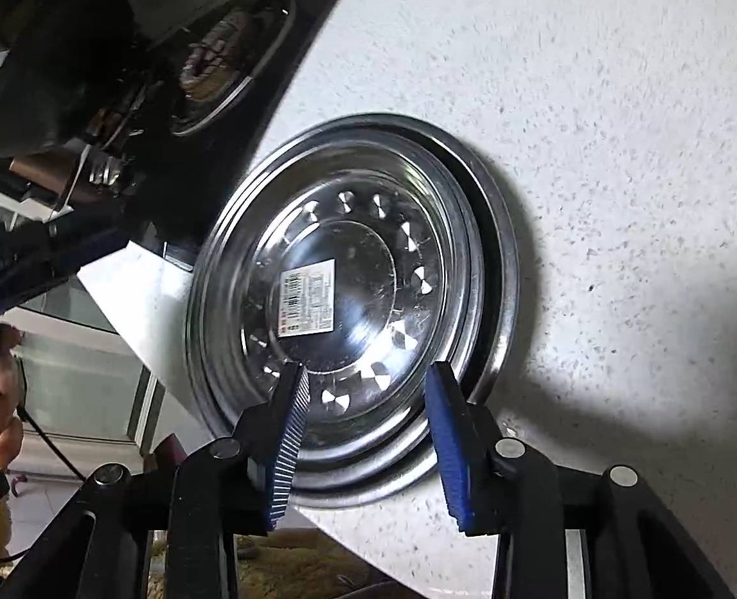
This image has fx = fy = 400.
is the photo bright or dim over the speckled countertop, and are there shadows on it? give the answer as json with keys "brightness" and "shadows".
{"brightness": "bright", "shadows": true}
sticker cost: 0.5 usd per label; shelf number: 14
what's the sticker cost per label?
0.5 usd
Estimate how far from the lens pixel 201,578 is.
0.048 metres.
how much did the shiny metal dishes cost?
can't tell what they cost from the photo.
I'd like to know the distance between pixel 281,135 and the top plate located at 353,291.
0.158 metres.
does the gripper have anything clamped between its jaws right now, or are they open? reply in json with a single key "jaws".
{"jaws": "open"}
What's the depth to the top plate located at 353,291?
0.201 metres.
